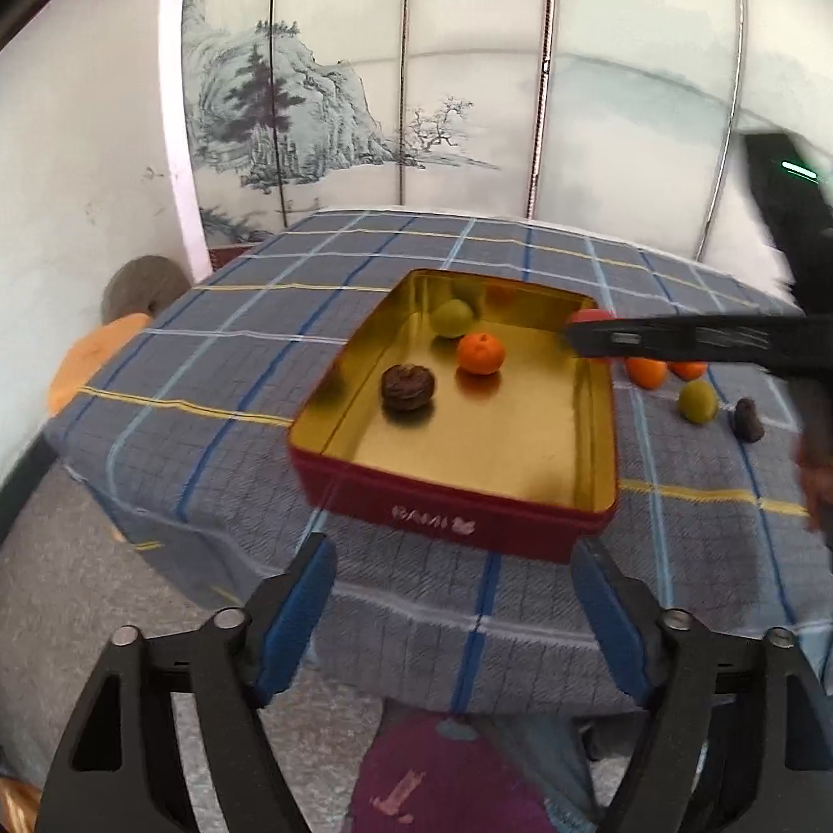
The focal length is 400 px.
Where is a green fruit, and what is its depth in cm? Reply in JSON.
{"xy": [451, 319], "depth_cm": 33.3}
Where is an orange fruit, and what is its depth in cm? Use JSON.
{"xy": [480, 351], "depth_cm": 29.9}
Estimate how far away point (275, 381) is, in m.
0.31
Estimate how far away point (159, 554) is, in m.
0.30
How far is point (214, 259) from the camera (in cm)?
148.6
